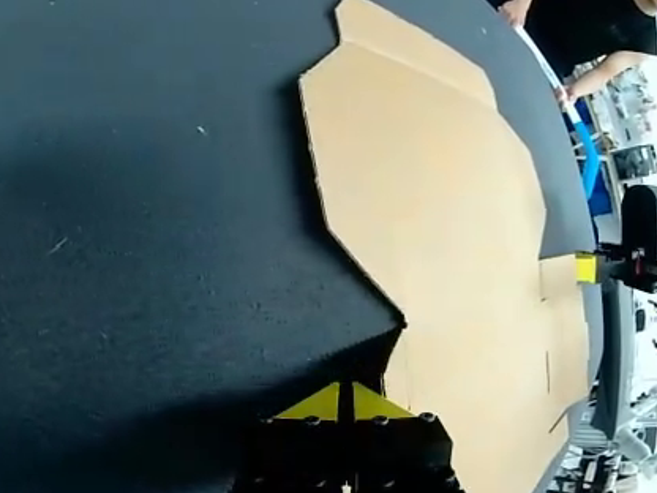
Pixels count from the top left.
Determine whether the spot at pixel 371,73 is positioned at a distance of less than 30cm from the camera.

yes

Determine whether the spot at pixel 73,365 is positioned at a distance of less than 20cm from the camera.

yes

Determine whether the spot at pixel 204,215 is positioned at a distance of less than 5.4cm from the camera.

no

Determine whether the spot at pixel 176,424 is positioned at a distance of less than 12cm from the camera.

yes

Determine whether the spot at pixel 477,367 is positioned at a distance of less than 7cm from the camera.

no

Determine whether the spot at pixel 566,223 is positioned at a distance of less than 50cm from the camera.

yes

